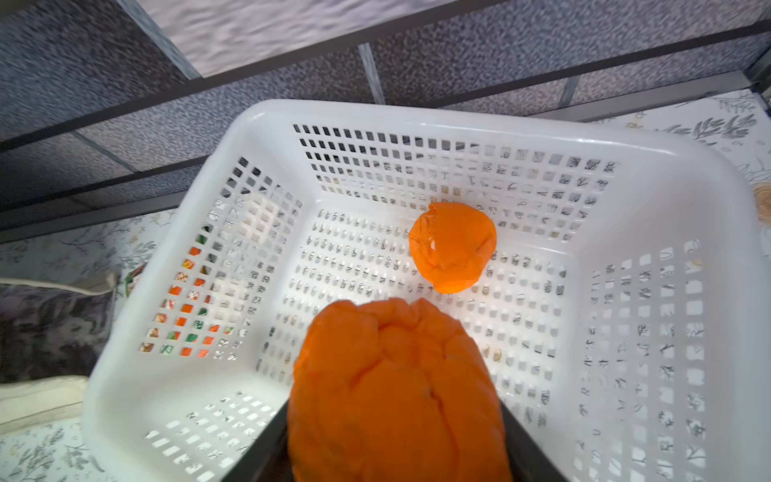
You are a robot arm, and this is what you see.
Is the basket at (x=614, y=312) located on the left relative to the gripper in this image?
No

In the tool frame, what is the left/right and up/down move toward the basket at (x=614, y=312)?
The gripper should go 15.8 centimetres to the right and 3.8 centimetres down.

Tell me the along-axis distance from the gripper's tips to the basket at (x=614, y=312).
The basket at (x=614, y=312) is 8.8 centimetres ahead.

